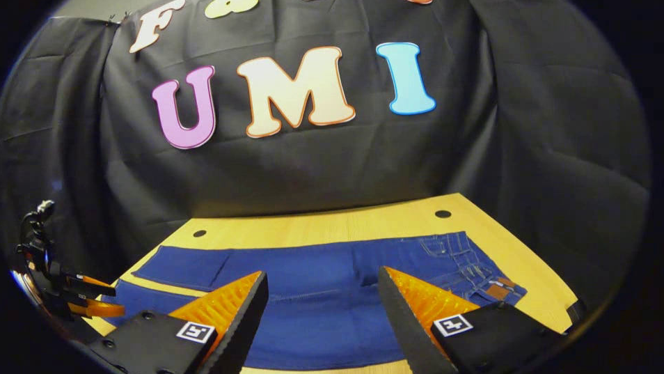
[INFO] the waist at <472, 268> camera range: 367 mm
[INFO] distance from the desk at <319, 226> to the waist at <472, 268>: 440 mm
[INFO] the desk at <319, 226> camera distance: 654 mm
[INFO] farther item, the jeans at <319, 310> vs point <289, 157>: Point <289, 157>
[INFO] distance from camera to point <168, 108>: 564 mm
